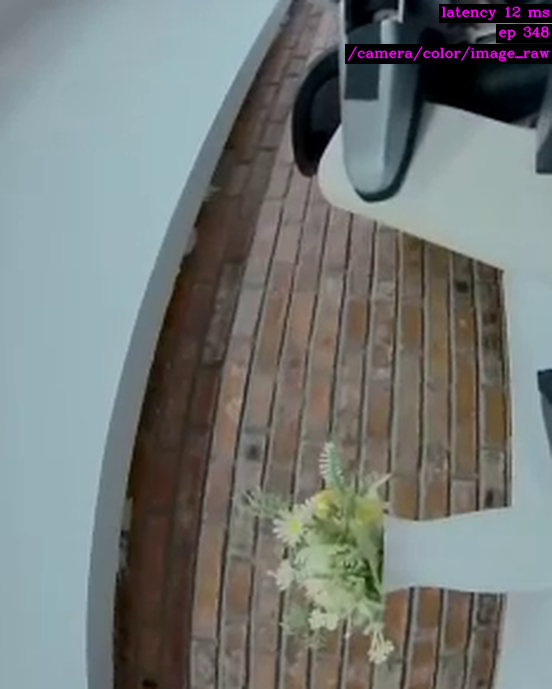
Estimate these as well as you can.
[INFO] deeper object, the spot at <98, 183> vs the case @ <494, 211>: the spot at <98, 183>
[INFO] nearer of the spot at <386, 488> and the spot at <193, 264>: the spot at <386, 488>
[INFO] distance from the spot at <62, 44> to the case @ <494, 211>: 178.3 cm
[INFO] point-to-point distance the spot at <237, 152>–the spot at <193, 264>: 36.1 cm
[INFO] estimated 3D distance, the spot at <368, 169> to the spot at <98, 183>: 87.6 cm
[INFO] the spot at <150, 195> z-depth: 76.6 cm
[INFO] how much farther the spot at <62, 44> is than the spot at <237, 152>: 15.9 cm
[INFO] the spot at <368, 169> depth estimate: 13.8 cm
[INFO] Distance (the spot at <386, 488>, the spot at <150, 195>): 78.7 cm
